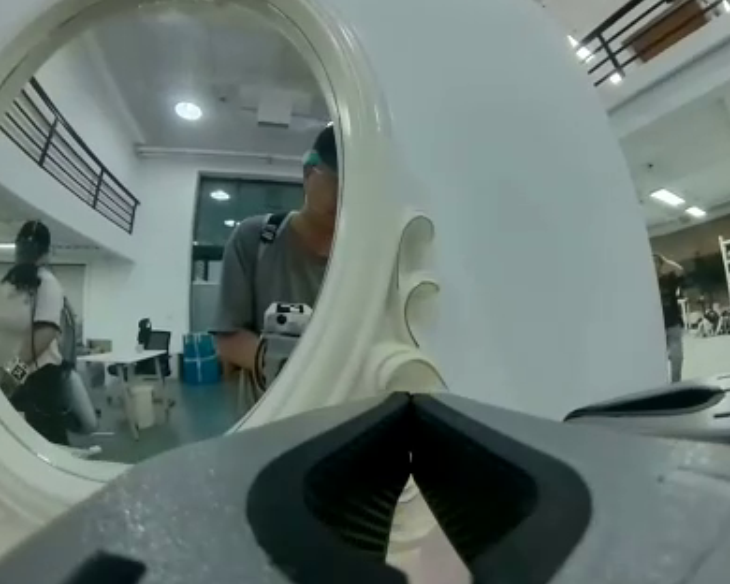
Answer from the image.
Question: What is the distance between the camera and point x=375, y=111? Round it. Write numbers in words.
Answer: Twenty-five centimetres

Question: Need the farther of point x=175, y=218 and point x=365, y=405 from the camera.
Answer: Point x=175, y=218

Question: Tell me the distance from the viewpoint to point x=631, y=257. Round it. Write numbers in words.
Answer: Forty-six centimetres

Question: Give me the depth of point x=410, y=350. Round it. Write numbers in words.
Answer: Twenty-four centimetres

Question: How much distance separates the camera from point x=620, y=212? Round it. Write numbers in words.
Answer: Forty-seven centimetres

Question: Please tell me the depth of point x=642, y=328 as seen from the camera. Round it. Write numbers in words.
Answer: Forty-five centimetres

